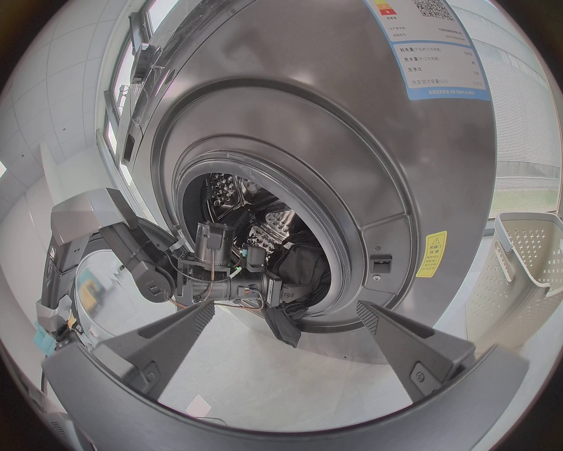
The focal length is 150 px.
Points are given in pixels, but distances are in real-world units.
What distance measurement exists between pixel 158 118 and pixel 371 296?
0.355 metres

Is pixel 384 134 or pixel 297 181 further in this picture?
pixel 297 181

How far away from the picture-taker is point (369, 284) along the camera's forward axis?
15.5 cm

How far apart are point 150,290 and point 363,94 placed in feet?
1.045

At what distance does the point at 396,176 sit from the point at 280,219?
0.486m

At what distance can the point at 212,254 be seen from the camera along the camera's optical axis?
7.89 inches

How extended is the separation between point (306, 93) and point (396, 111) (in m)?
0.057

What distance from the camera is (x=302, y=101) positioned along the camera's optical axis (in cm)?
8.4

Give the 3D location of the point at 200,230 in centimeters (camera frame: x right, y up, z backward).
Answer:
(-11.5, -0.9, -20.0)

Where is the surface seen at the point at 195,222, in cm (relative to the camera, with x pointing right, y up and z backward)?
(-17.9, 0.5, -29.2)

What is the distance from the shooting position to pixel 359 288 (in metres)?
0.166

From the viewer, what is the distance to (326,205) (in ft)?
0.426

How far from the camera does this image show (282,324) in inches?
10.22

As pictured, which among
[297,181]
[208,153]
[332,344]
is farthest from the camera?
[332,344]

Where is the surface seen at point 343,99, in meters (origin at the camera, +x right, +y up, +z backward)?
(0.037, 0.076, -0.073)

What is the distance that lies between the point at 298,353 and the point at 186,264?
500mm

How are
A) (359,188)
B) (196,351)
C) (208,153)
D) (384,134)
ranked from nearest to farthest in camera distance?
1. (384,134)
2. (359,188)
3. (208,153)
4. (196,351)

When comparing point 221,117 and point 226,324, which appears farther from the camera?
point 226,324

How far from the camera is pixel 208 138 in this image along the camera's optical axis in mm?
138

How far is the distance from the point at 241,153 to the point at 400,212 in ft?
0.477

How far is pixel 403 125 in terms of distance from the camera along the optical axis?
0.066 meters

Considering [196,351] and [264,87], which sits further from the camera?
[196,351]

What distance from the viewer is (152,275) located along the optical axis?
17.2cm
